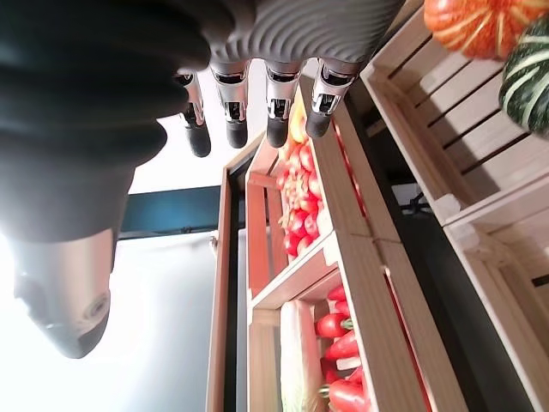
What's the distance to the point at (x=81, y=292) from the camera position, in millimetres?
74 mm

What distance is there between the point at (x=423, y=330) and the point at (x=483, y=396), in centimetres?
11.3 cm

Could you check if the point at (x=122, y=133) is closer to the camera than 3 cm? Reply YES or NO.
NO

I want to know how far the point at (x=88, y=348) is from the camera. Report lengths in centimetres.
8.7 cm

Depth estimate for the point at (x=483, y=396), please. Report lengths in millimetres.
387 mm

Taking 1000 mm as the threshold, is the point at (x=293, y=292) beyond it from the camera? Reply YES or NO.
NO

